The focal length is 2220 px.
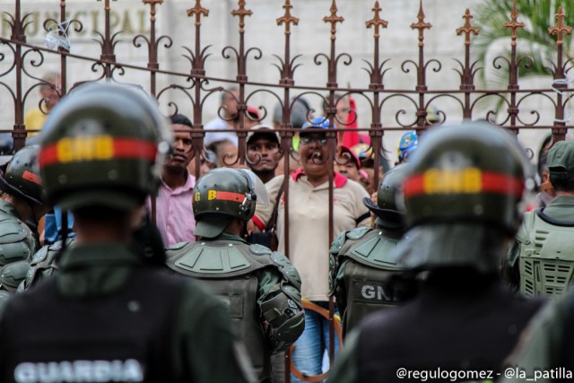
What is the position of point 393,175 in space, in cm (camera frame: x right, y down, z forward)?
(61, -9, 1283)

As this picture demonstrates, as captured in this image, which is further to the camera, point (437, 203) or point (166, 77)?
point (166, 77)

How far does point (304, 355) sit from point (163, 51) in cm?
1111

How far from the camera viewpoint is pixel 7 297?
12.3m

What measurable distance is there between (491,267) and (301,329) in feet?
23.1

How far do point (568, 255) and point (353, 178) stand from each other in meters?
5.33

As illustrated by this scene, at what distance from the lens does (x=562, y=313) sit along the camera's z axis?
5184 millimetres

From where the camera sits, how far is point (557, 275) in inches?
472

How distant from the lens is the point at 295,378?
14969 millimetres

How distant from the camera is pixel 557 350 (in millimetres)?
5145

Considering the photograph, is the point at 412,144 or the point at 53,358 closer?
the point at 53,358

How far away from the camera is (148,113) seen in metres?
5.80

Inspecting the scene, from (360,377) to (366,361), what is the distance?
0.04 meters

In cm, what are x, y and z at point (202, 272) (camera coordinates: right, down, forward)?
(-47, 45, 1232)

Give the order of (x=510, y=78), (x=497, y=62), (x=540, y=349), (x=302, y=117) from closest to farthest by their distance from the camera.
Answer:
(x=540, y=349) < (x=510, y=78) < (x=302, y=117) < (x=497, y=62)

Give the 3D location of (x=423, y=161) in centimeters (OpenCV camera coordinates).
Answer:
(34, -8, 555)

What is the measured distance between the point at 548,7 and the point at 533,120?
3682mm

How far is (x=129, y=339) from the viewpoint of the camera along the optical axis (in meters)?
5.35

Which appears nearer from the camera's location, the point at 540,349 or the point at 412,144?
the point at 540,349

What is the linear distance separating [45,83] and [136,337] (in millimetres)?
9525

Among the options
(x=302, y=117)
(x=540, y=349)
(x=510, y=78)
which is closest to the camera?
(x=540, y=349)

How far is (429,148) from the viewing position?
5562mm

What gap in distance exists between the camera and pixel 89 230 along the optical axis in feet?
18.6
